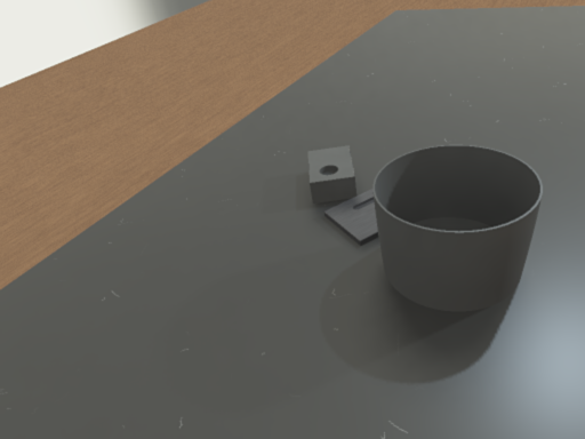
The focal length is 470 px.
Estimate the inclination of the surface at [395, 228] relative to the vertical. 2°
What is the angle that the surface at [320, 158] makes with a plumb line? 90°
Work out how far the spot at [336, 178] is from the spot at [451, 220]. 15.0 cm
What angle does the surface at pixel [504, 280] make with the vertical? 4°
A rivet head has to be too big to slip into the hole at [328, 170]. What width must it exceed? 2.5 cm
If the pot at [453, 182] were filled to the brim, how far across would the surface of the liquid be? 14.3 cm
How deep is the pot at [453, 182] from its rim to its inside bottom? 8.9 cm
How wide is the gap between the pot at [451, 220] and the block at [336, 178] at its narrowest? 9.4 cm
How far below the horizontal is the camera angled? 35°
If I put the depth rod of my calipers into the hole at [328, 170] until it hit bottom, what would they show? 0.9 cm
